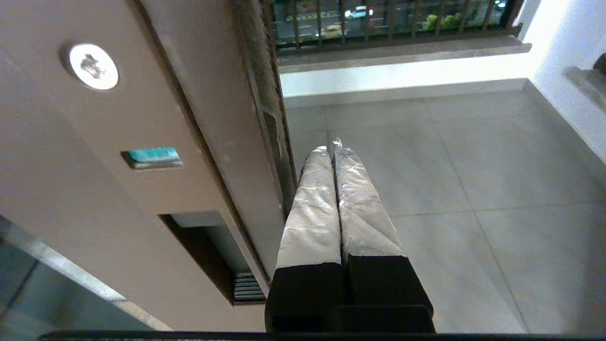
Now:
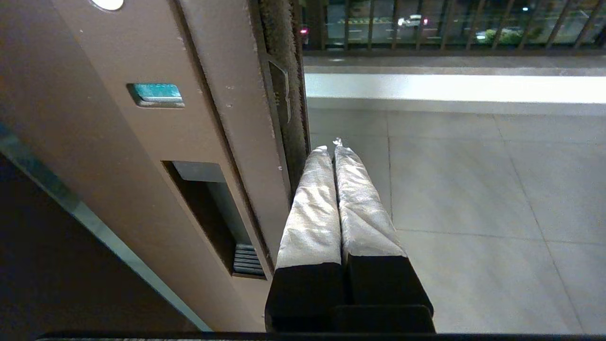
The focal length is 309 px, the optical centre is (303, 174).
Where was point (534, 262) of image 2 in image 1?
[465, 232]
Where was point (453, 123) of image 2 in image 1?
[387, 111]
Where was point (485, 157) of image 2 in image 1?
[418, 140]
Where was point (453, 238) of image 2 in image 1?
[393, 221]
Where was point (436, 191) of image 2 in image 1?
[375, 178]
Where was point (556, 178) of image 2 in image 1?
[480, 152]
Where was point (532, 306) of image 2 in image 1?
[465, 273]
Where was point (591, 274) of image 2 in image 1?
[512, 235]
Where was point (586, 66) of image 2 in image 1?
[495, 46]
